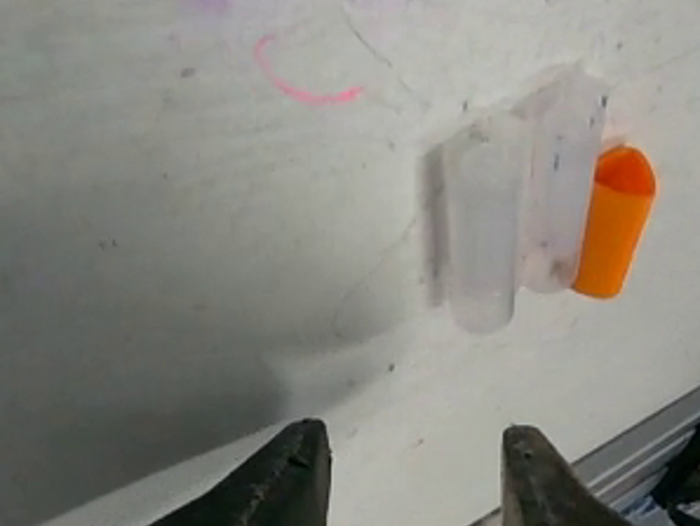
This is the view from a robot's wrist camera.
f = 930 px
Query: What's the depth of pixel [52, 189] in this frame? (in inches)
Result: Approx. 3.8 inches.
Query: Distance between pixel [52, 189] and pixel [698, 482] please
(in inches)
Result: Approx. 15.4 inches.
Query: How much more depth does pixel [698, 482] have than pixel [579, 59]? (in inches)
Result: Approx. 11.1 inches.
